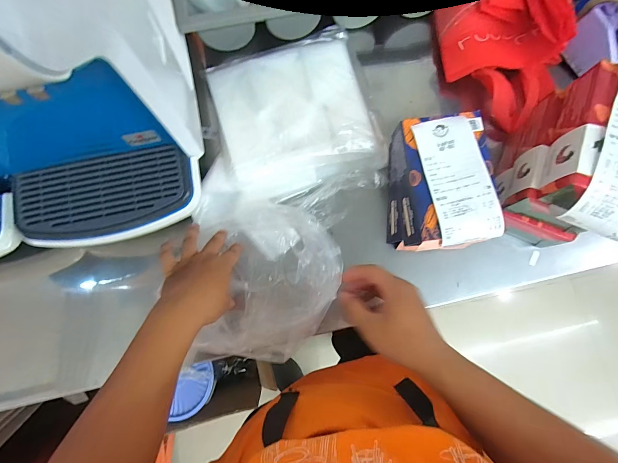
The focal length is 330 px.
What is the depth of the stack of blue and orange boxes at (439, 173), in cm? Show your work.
Opposite edges: (446, 116), (446, 249)
Actual size ≈ 19.9 cm
Size in the image = 249 - 116 = 133 px
Distance = focal length · actual size / size in the image = 330 · 19.9 / 133 = 49.4 cm
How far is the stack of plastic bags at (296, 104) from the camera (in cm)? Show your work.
Opposite edges: (219, 153), (370, 104)
Actual size ≈ 27.3 cm
Size in the image = √((370 - 219)² + (153 - 104)²) = 159 px
Distance = focal length · actual size / size in the image = 330 · 27.3 / 159 = 56.7 cm
